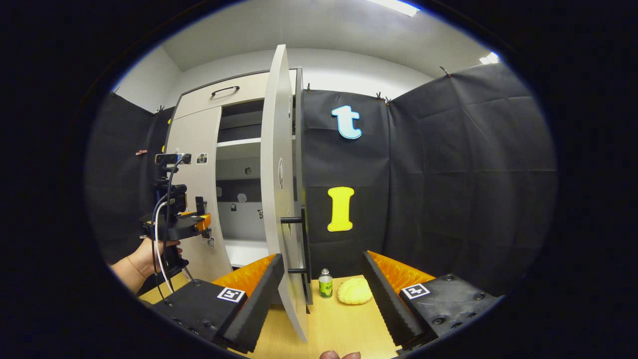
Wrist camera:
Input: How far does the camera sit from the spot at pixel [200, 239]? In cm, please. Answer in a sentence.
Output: The camera is separated from the spot at pixel [200, 239] by 38.1 centimeters.
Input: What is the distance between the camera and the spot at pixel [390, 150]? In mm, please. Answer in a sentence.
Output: From the viewpoint of this photo, the spot at pixel [390, 150] is 1205 millimeters away.
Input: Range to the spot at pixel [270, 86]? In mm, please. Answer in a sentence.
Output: The distance between the lens and the spot at pixel [270, 86] is 191 millimeters.
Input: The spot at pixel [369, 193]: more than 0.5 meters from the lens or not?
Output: Yep.
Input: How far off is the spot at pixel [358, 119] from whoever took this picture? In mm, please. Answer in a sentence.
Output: Looking through the camera, the spot at pixel [358, 119] is about 1133 millimeters away.
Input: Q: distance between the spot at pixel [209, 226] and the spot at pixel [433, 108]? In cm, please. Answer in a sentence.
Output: As the crow flies, the spot at pixel [209, 226] to the spot at pixel [433, 108] is 144.6 centimeters.
